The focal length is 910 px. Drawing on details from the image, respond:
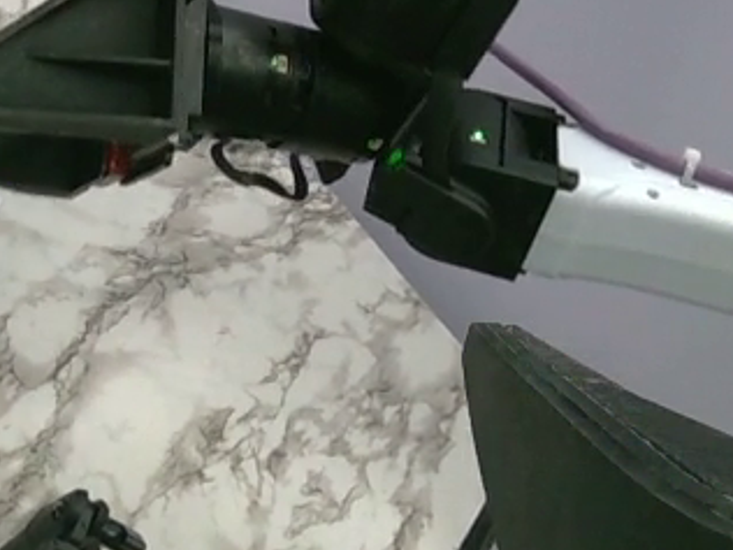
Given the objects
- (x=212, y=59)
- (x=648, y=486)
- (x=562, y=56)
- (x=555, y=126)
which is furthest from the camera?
(x=562, y=56)

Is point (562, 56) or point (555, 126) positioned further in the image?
point (562, 56)

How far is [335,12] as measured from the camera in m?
0.36

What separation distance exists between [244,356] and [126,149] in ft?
1.24

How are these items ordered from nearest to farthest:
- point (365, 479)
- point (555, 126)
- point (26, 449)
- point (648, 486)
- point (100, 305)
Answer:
point (648, 486)
point (555, 126)
point (26, 449)
point (100, 305)
point (365, 479)

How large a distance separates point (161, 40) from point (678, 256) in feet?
0.77

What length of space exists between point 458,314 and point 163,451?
418mm

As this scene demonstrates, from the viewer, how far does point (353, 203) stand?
3.118 ft

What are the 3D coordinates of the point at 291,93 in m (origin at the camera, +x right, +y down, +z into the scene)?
(-0.031, -0.075, 0.372)

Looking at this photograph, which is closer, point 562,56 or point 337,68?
point 337,68

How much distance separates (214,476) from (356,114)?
34.1cm

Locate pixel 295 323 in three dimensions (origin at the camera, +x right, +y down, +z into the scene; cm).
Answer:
(-6.1, 4.1, 77.7)

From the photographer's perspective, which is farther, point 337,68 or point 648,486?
point 337,68

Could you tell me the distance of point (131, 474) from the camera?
1.932 ft

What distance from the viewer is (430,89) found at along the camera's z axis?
1.236 ft

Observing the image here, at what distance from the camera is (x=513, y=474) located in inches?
5.09

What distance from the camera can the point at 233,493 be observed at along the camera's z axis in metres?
0.64

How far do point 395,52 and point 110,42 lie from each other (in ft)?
0.39

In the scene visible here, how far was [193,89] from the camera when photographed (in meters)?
0.32

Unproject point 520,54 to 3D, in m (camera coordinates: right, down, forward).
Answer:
(0.136, -0.197, 0.829)

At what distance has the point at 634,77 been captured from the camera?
79.9 cm

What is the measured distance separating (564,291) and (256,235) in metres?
0.31

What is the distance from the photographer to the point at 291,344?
0.76 meters
